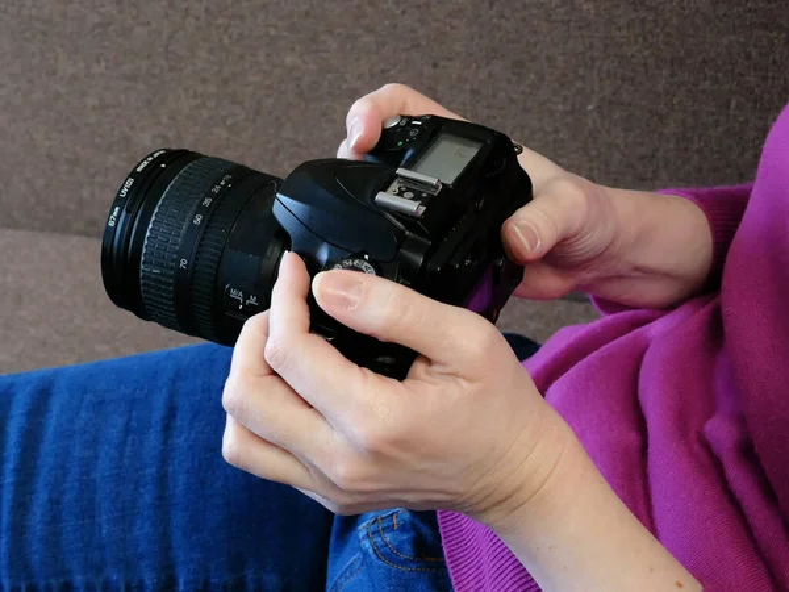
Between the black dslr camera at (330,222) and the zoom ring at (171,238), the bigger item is the black dslr camera.
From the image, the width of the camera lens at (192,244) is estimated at 3.1 inches.
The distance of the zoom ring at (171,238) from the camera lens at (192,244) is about 0.5 inches.
